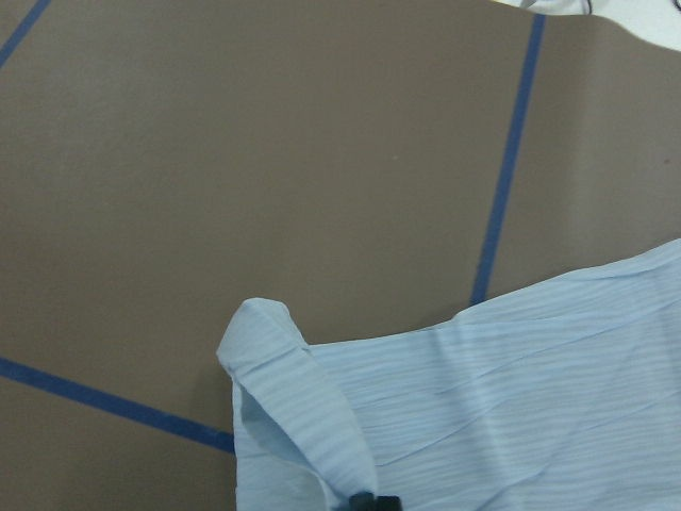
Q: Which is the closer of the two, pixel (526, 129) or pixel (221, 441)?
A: Pixel (221, 441).
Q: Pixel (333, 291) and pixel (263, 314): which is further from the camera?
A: Pixel (333, 291).
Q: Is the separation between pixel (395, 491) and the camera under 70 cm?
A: Yep.
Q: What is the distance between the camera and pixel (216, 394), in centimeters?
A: 30 cm.
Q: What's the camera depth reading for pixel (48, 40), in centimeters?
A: 39 cm.
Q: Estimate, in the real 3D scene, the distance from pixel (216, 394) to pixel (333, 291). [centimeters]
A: 10 cm.
